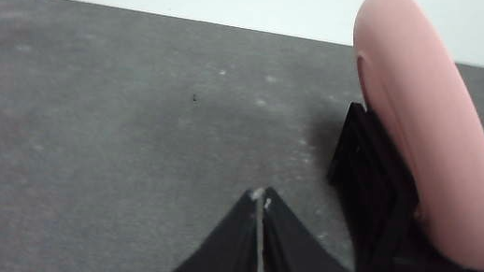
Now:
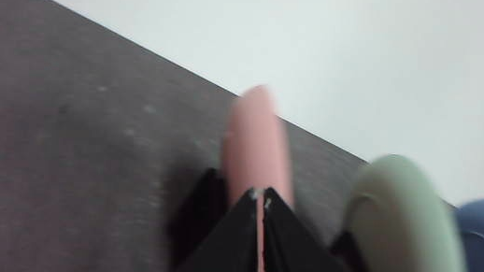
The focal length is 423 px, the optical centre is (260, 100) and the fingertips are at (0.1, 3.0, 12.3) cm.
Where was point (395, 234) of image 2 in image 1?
out of view
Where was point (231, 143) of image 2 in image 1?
[368, 64]
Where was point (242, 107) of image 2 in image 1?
[368, 11]
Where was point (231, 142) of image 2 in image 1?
[368, 63]
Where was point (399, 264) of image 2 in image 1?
out of view
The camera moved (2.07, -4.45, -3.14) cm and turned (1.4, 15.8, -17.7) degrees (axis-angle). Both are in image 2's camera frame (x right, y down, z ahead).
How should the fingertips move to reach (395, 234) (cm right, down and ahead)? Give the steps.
Match in image 1: out of view, so can't triangulate
Depth: about 35.2 cm
Right of the camera: about 11.2 cm
Down from the camera: about 11.0 cm
From the fingertips = (right, down, depth) - fingertips = (11.2, 11.0, 35.2) - (0.1, 3.0, 12.3) = (11.1, 8.0, 22.9) cm
Between the fingers? no
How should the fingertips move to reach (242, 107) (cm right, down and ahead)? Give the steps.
Match in image 1: (368, 11)
Lens distortion: small
With the camera's turn undone = (368, 11) rotated by (-1.4, -15.8, 17.7) degrees = (270, 43)
Disparity in y = 43 - 107 = -64 px
Pixels from centre = 43 - 100 = -57 px
Depth = (focal length * move down - pixels from centre * move ahead) / disparity = (423 * (-4.45) - (-57) * (-3.14)) / (-64) = (-1882.35 - 178.98) / (-64) = -2061.33 / (-64) = 32.2 cm
Right of the camera = (x - centre x) * depth / focal length = (242 - 260) * 32.2 / 423 = -1.4 cm
Down from the camera = (y - centre y) * depth / focal length = (107 - 100) * 32.2 / 423 = 0.5 cm
From the fingertips = (right, down, depth) - fingertips = (-1.4, 0.5, 32.2) - (0.1, 3.0, 12.3) = (-1.5, -2.5, 19.9) cm
Between the fingers? no
